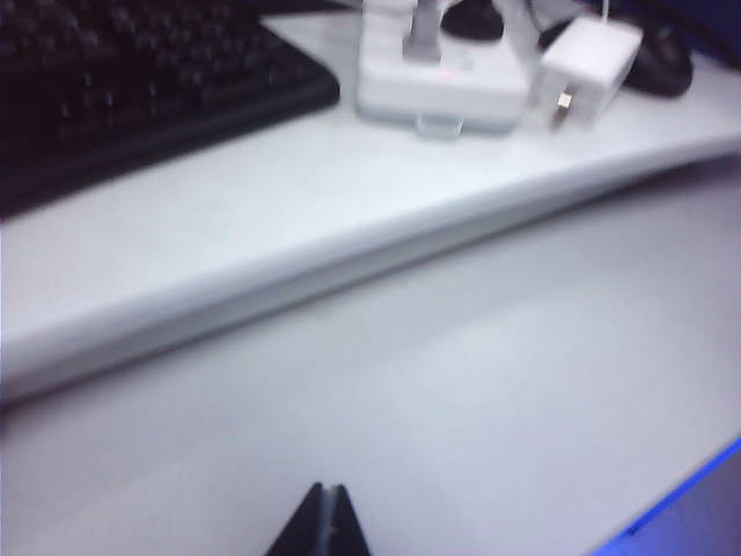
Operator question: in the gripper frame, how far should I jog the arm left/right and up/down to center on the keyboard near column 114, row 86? left: 10.9 cm, then up: 4.1 cm
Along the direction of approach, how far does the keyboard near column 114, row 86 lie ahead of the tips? roughly 17.7 cm
